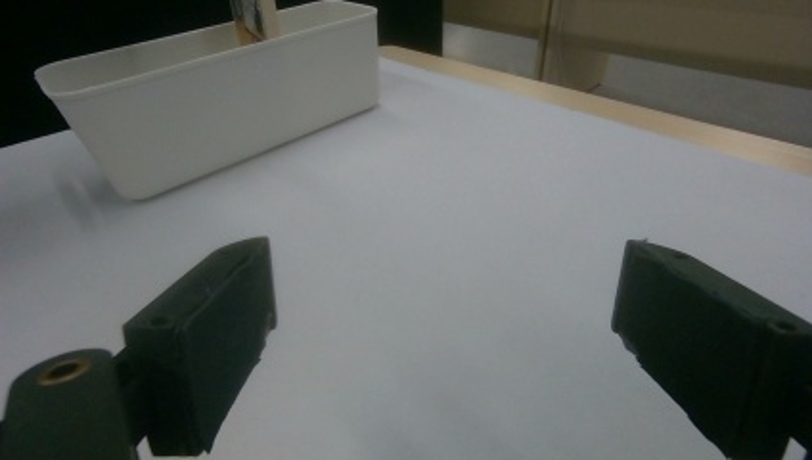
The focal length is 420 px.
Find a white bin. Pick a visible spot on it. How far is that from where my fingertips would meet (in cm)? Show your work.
Where the fingertips would meet: at (438, 254), depth ≈ 11.2 cm
White bin: at (180, 102), depth ≈ 31.5 cm
Forward = object depth - fingertip depth = 31.5 - 11.2 = 20.3 cm
Right of the fingertips ≈ -17.9 cm
Down from the fingertips ≈ -10.3 cm
Straight-line distance = sqrt(forward^2 + right^2 + down^2) = sqrt(20.3^2 + (-17.9)^2 + (-10.3)^2) = 29.0 cm
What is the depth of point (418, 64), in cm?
57.8
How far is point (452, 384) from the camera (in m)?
0.199
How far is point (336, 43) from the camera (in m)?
0.376
